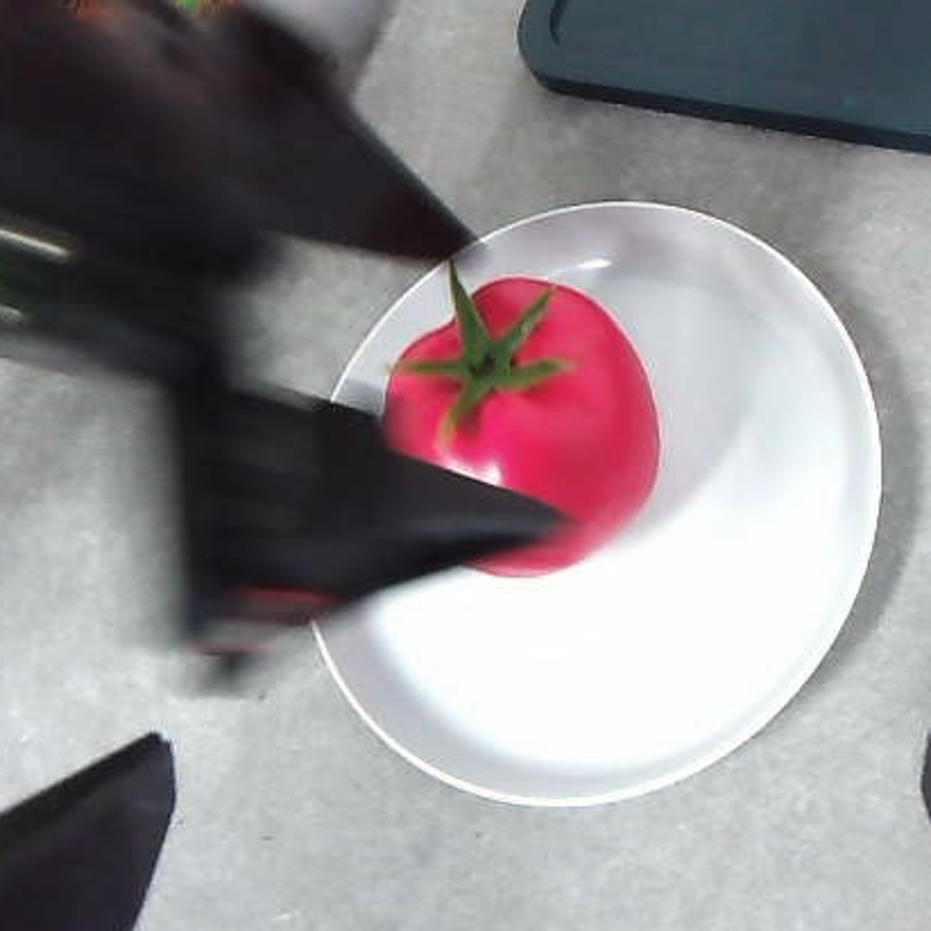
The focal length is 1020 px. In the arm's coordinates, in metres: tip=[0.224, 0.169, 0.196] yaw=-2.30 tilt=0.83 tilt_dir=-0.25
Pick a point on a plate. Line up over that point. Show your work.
Plate: at (757, 544)
Spot straight below the gripper: (840, 827)
Error right in the image ~ -0.014 m
Error up in the image ~ 0.076 m
Image right, in the arm's axes = (cos(yaw), sin(yaw)) = (cos(-2.30), sin(-2.30)) = (-0.666, -0.746)
Image up, in the arm's axes = (-sin(yaw), cos(yaw)) = (0.746, -0.666)
Move = error right * image right + error up * image up = -0.014 * (-0.666, -0.746) + 0.076 * (0.746, -0.666) = (0.066, -0.040) m
New position = tip + move = (0.224, 0.169) + (0.066, -0.040) = (0.290, 0.129) m
Length of the move = sqrt(0.066**2 + (-0.040)**2) = 0.077 m
Lined up to begin with (within 0.02 m)? 0.077 >= 0.02, so no
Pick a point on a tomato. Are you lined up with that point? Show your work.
Tomato: at (533, 420)
Spot straight below the gripper: (840, 827)
Error right in the image ~ -0.051 m
Error up in the image ~ 0.093 m
Image right, in the arm's axes = (cos(yaw), sin(yaw)) = (cos(-2.30), sin(-2.30)) = (-0.666, -0.746)
Image up, in the arm's axes = (-sin(yaw), cos(yaw)) = (0.746, -0.666)
Move = error right * image right + error up * image up = -0.051 * (-0.666, -0.746) + 0.093 * (0.746, -0.666) = (0.103, -0.024) m
New position = tip + move = (0.224, 0.169) + (0.103, -0.024) = (0.327, 0.145) m
Length of the move = sqrt(0.103**2 + (-0.024)**2) = 0.106 m
Lined up (within 0.02 m)? 0.106 >= 0.02, so no
